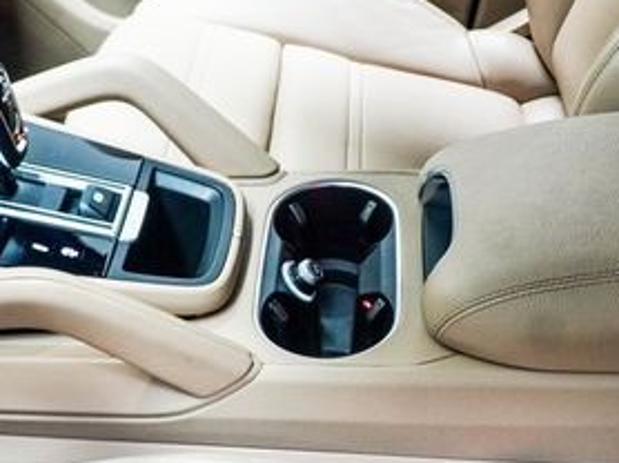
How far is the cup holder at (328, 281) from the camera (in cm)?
72.3
